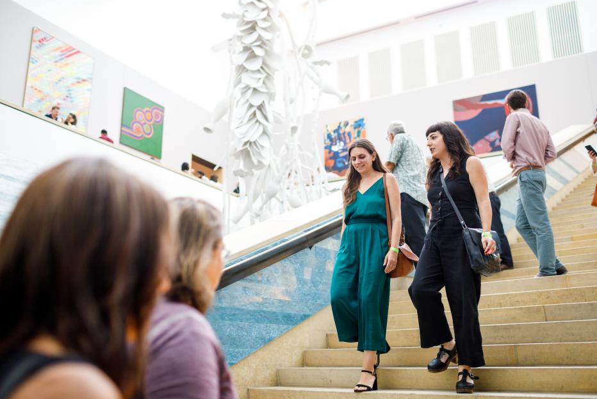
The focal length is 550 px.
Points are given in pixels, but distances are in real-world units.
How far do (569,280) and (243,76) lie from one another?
3.93m

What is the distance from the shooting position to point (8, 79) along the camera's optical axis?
10893 mm

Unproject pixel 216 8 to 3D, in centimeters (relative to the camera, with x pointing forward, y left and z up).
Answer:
(1620, 242, 559)

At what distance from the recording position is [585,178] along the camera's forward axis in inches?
346

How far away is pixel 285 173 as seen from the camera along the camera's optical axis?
6.65 metres

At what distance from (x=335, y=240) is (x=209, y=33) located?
13.5 metres

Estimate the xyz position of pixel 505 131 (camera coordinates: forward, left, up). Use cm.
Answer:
(442, -166, 54)

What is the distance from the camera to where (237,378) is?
329cm

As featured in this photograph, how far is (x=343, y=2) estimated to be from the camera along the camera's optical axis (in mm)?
16742

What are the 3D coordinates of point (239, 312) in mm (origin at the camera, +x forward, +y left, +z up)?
(3371, 358, -691)

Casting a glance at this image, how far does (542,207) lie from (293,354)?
7.08 feet

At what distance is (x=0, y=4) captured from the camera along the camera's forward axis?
36.1ft

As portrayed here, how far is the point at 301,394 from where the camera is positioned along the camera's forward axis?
10.2ft

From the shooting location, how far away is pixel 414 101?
52.7ft

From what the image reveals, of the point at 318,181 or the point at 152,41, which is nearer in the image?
the point at 318,181

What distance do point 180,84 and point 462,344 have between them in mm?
14136

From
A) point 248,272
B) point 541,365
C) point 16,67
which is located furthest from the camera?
point 16,67

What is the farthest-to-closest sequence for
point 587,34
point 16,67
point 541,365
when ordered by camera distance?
point 587,34
point 16,67
point 541,365

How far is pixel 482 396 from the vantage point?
2.54 metres

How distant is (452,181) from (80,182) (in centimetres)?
257

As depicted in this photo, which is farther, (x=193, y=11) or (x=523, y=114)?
(x=193, y=11)

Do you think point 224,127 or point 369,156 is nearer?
point 369,156

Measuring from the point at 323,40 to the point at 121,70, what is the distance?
6848mm
